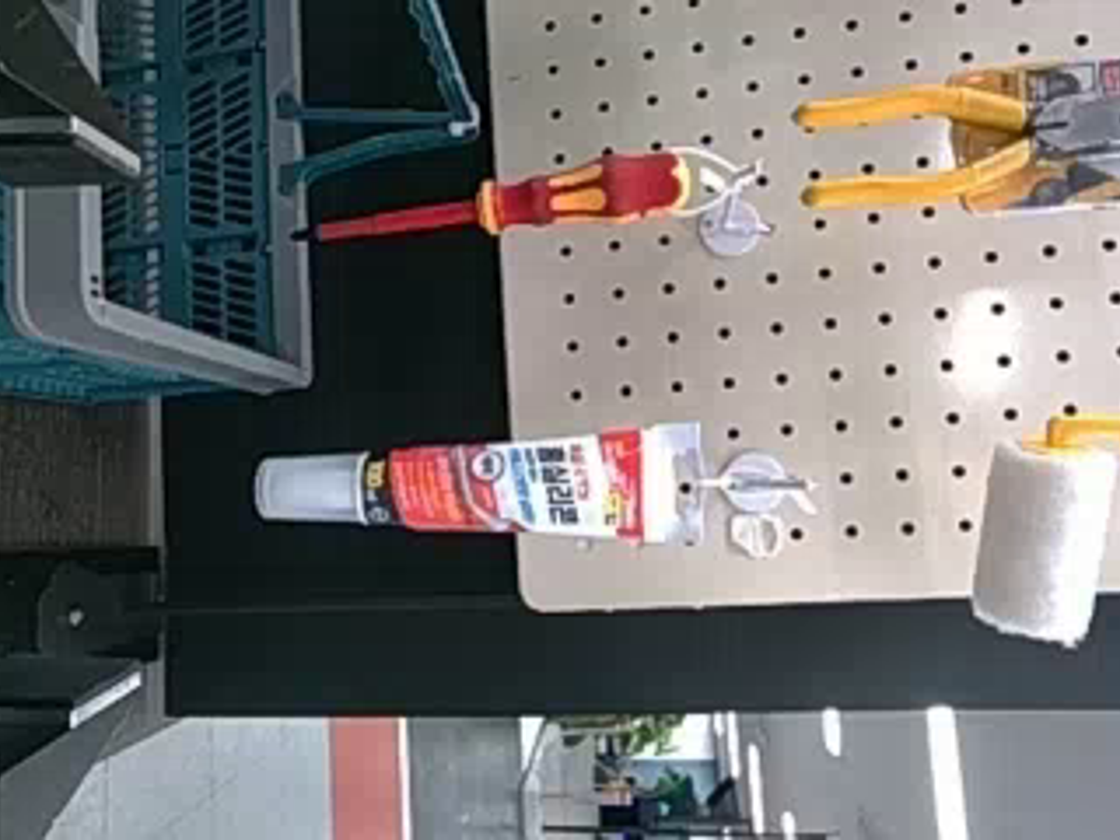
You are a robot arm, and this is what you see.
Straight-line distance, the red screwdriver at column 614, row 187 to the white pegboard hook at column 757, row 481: 18 centimetres.
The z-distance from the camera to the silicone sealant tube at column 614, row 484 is 34 centimetres.
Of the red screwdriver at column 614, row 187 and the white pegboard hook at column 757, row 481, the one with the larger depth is the white pegboard hook.
